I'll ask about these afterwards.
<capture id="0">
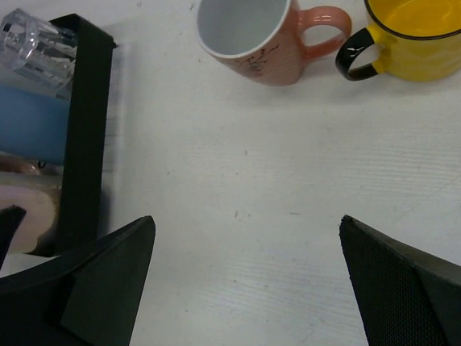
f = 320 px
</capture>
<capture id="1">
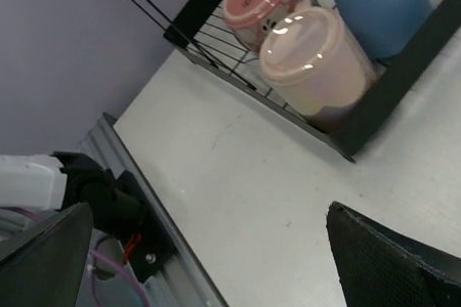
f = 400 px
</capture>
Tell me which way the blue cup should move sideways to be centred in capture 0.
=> right
